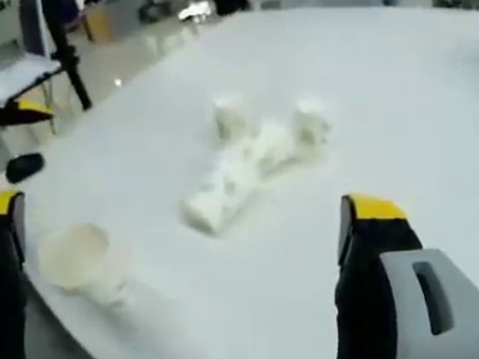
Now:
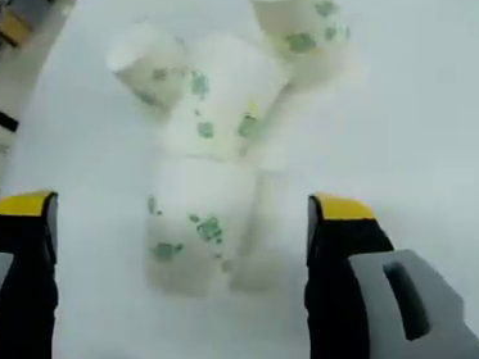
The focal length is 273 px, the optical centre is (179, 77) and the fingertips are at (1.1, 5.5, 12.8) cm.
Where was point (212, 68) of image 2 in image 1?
[263, 131]
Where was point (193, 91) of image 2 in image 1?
[250, 137]
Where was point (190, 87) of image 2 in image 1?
[249, 135]
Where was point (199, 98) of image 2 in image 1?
[252, 139]
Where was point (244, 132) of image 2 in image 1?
[262, 167]
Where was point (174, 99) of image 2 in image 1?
[237, 137]
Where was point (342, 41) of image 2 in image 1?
[328, 148]
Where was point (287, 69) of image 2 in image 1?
[295, 148]
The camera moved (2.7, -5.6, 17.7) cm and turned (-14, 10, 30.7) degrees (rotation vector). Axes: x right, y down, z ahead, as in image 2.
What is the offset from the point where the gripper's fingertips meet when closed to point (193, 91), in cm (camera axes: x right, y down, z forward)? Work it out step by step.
Same point in image 1: (250, 137)
Lens distortion: small
Corrected for the turn = (250, 137) rotated by (14, -10, -30.7) degrees = (205, 41)
Disparity in y = 41 - 91 = -50 px
Pixels from centre = 41 - 77 = -36 px
Depth = (focal length * move down - pixels from centre * move ahead) / disparity = (273 * (-5.6) - (-36) * 17.7) / (-50) = (-1528.8 - (-637.2)) / (-50) = -891.6 / (-50) = 17.8 cm
Right of the camera = (x - centre x) * depth / focal length = (193 - 179) * 17.8 / 273 = 0.9 cm
Down from the camera = (y - centre y) * depth / focal length = (91 - 77) * 17.8 / 273 = 0.9 cm
Offset = (right, down, depth) - fingertips = (0.9, 0.9, 17.8) - (1.1, 5.5, 12.8) = (-0.2, -4.6, 5.0) cm
Between the fingers? no
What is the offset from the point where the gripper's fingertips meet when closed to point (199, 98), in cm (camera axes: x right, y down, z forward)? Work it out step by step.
Same point in image 1: (252, 139)
Lens distortion: small
Corrected for the turn = (252, 139) rotated by (14, -10, -30.7) degrees = (207, 42)
Disparity in y = 42 - 98 = -56 px
Pixels from centre = 42 - 77 = -35 px
Depth = (focal length * move down - pixels from centre * move ahead) / disparity = (273 * (-5.6) - (-35) * 17.7) / (-56) = (-1528.8 - (-619.5)) / (-56) = -909.3 / (-56) = 16.2 cm
Right of the camera = (x - centre x) * depth / focal length = (199 - 179) * 16.2 / 273 = 1.2 cm
Down from the camera = (y - centre y) * depth / focal length = (98 - 77) * 16.2 / 273 = 1.2 cm
Offset = (right, down, depth) - fingertips = (1.2, 1.2, 16.2) - (1.1, 5.5, 12.8) = (0.1, -4.3, 3.4) cm
Between the fingers? no
